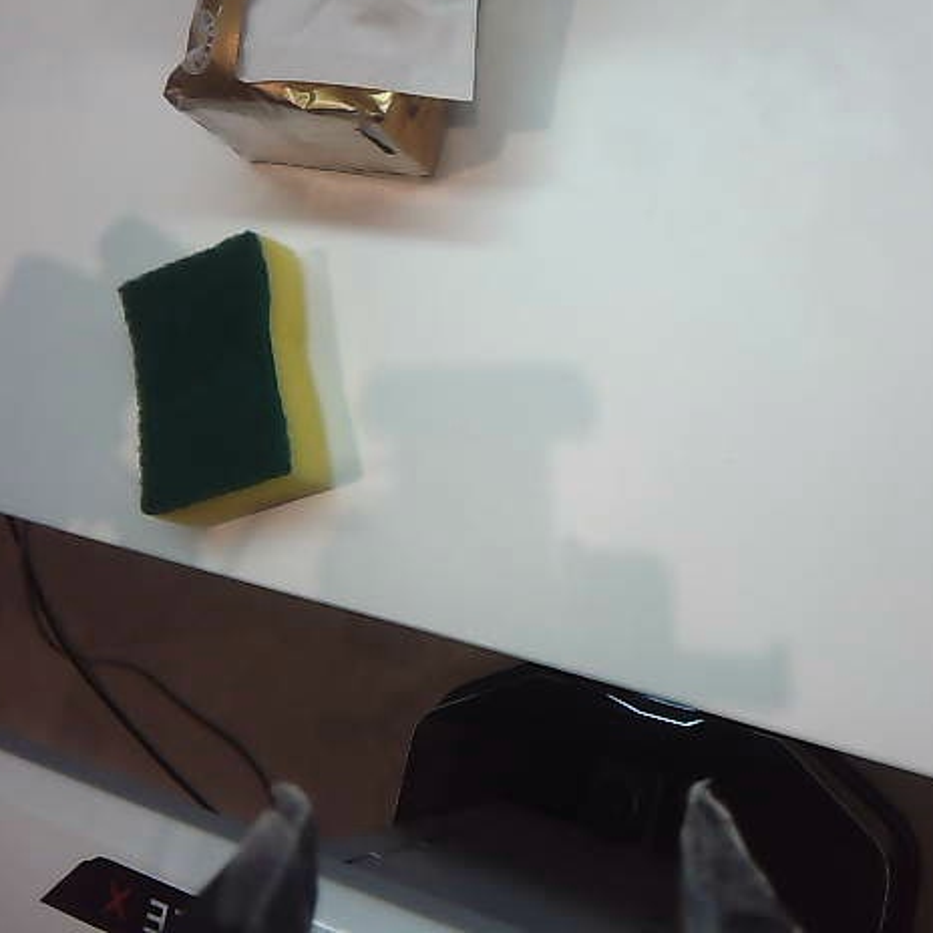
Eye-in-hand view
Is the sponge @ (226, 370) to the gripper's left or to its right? left
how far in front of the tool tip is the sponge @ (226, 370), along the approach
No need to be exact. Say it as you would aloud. twenty-six centimetres
